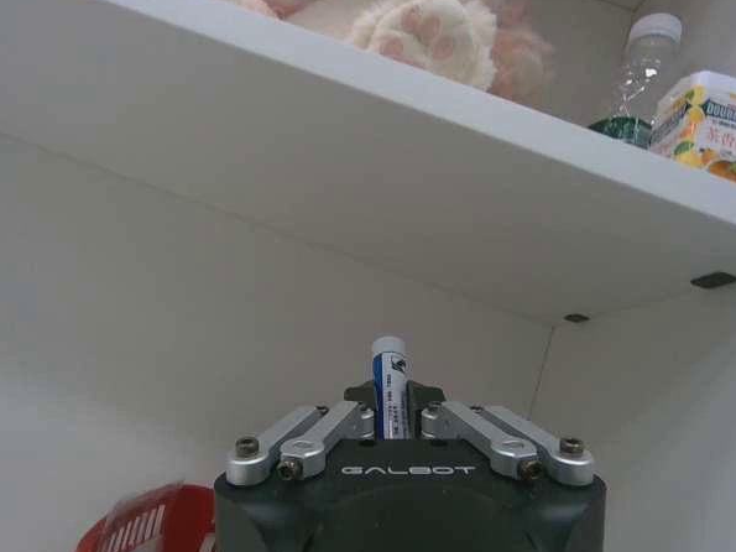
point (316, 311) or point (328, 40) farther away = Point (316, 311).
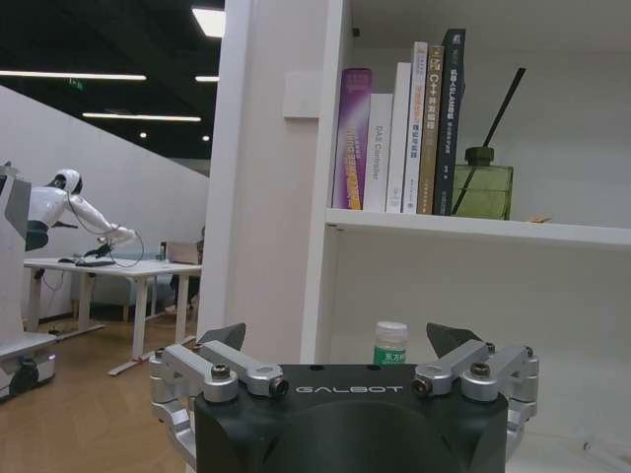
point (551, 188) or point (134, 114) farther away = Point (134, 114).
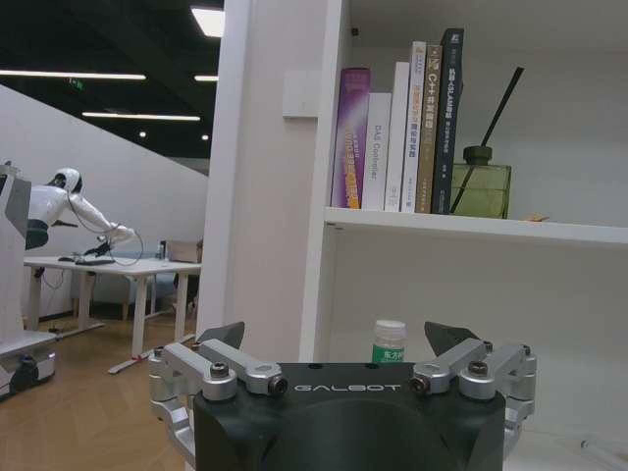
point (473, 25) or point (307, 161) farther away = Point (307, 161).
